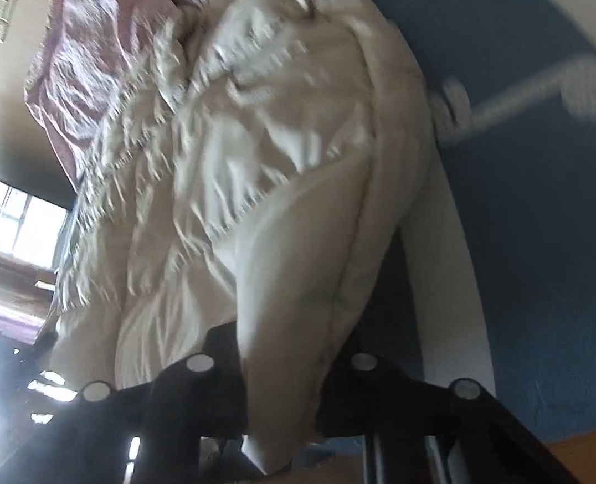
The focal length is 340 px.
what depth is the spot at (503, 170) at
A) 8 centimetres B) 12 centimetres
B)
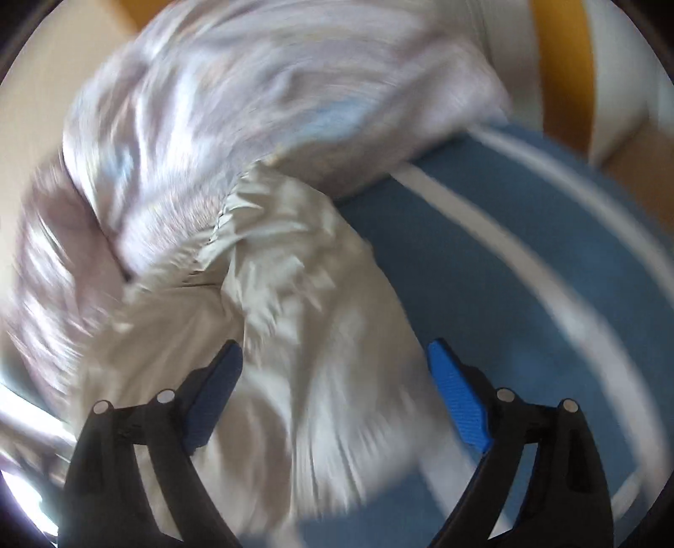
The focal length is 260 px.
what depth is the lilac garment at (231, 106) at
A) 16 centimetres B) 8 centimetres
A)
